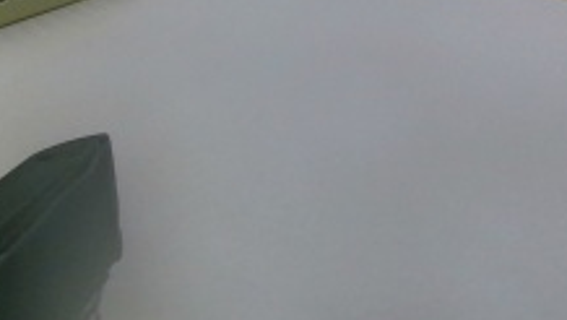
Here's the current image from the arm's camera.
Camera distance of point x=292, y=76?
A: 0.331m
B: 0.685m
A
When you look at this photo, can you tell me which of the two, point x=448, y=154 or point x=144, y=40, is positioned farther away from the camera that took it?
A: point x=448, y=154
B: point x=144, y=40
B
whats closer to the camera point x=266, y=115 or point x=487, y=253
A: point x=266, y=115
B: point x=487, y=253
B
Say the depth of point x=128, y=113.
A: 0.313m
B: 0.567m
C: 1.028m
D: 1.863m
A
